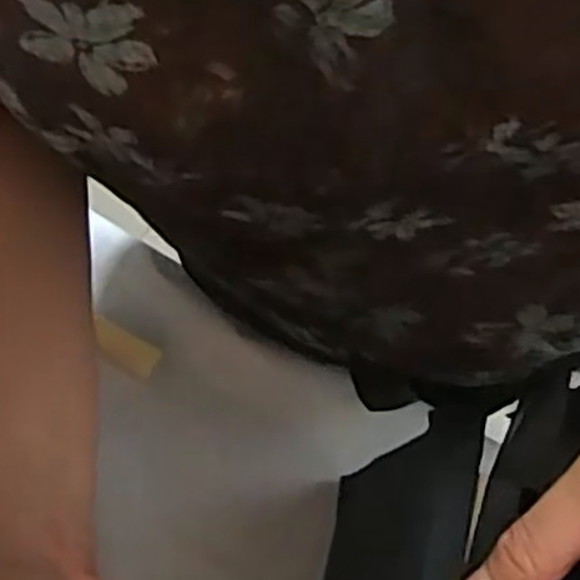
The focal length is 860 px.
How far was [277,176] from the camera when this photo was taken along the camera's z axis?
0.250 metres

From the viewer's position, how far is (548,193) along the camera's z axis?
259 millimetres

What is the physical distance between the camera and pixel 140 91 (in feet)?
0.749

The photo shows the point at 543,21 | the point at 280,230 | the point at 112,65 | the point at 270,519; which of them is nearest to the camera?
the point at 543,21

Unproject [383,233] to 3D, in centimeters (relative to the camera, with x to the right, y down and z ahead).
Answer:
(3.1, -1.9, 29.0)

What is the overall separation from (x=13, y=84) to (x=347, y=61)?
107 mm

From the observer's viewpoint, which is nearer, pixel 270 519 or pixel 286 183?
pixel 286 183

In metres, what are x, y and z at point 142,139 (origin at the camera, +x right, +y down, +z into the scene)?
(-0.042, -0.043, 0.243)

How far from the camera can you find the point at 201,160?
0.248 m

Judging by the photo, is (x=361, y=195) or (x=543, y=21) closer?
(x=543, y=21)

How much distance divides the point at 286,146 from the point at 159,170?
43 millimetres

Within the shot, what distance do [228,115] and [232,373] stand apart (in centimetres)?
40.2

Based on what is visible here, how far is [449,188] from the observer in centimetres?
25.5

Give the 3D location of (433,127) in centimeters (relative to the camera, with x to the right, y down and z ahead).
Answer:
(3.7, -4.3, 22.7)

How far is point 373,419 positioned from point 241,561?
0.135 meters

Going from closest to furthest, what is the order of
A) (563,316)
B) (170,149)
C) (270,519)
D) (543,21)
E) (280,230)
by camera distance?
(543,21)
(170,149)
(280,230)
(563,316)
(270,519)

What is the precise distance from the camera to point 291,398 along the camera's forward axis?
62.2 centimetres

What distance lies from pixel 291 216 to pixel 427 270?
0.070 m

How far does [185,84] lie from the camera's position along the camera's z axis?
0.226 meters

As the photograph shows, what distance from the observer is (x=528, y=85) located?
211mm

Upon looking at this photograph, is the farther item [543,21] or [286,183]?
[286,183]

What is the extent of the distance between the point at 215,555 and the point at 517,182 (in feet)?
1.303

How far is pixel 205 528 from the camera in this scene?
0.575 metres
